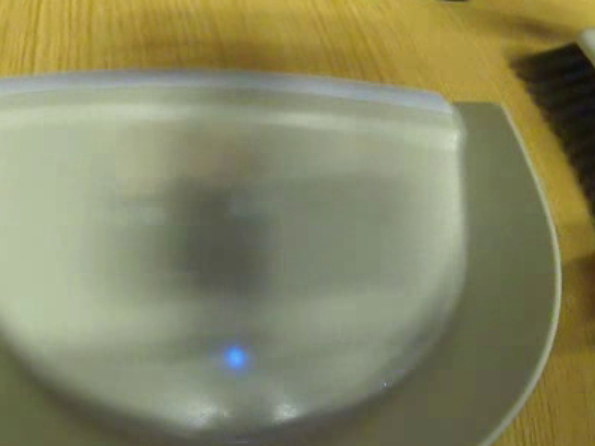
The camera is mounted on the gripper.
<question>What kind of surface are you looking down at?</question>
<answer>A light wood-grain surface</answer>
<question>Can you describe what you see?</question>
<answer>I see a large, shiny grey object with a rounded edge, which looks like a dustpan, with a blue glint on it and a dark-bristled brush partly in view at the right.</answer>
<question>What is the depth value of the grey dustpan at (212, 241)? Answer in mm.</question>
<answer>About 155 millimeters.</answer>
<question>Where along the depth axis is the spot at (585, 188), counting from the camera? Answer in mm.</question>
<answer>About 226 millimeters.</answer>
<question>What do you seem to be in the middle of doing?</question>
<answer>I seem to be working with a dustpan and brush, but the exact task isn't clear.</answer>
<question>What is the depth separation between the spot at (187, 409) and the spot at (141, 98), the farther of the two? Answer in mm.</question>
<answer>About 28 millimeters.</answer>
